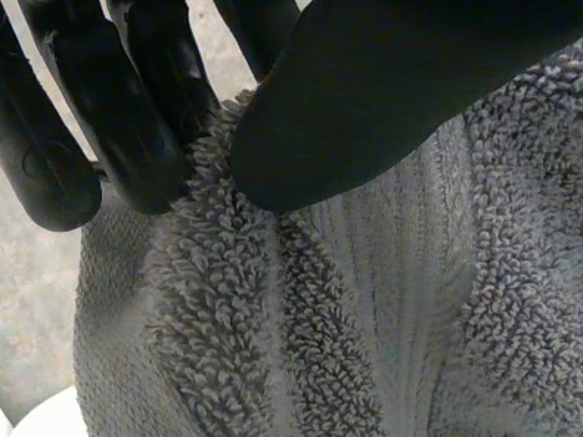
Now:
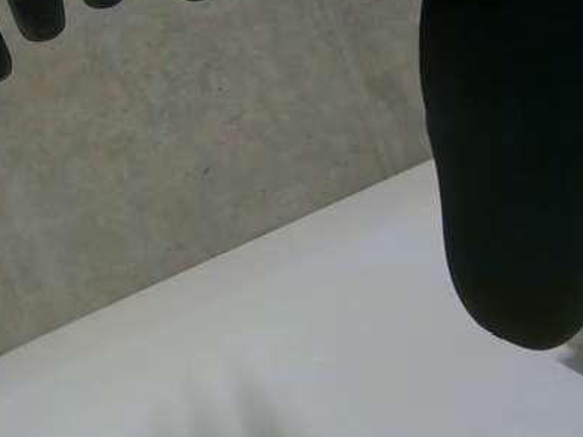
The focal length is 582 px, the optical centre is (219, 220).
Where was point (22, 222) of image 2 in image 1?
[53, 274]
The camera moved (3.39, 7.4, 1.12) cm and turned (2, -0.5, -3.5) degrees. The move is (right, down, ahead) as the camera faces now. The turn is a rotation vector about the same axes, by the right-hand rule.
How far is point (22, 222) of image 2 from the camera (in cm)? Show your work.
Same point in image 1: (53, 274)
Lens distortion: small
With the camera's turn undone = (53, 274) rotated by (-2, 0.5, 3.5) degrees = (54, 284)
Shift in y = 284 - 222 = 62 px
Pixels from centre = 284 - 220 = 64 px
Depth = (focal length * move down - pixels from centre * move ahead) / shift = (582 * 7.4 - 64 * 1.12) / 62 = (4306.8 - 71.68) / 62 = 4235.12 / 62 = 68.3 cm
